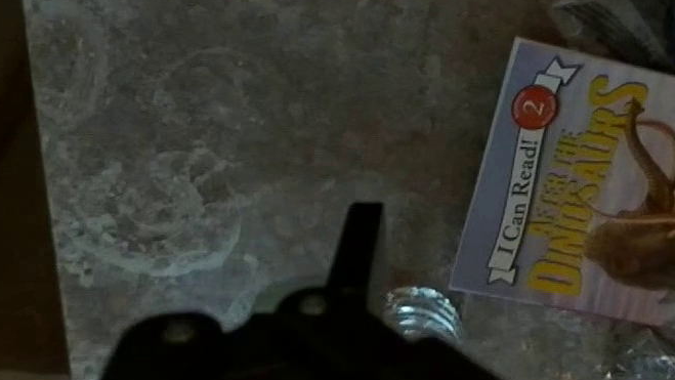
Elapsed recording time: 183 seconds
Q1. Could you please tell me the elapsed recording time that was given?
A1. 183 seconds

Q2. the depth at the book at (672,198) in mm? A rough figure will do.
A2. Approx. 417 millimeters

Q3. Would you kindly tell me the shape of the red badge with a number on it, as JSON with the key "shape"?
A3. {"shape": "circle"}

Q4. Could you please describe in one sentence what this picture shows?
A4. A dim view from above shows a worn, mottled grey surface with faint ring marks, a children's book called "After the Dinosaurs" lying sideways at the right, a shiny ridged object near the bottom, and the dark silhouette of a gripper in front.

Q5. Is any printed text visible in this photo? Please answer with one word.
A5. Yes

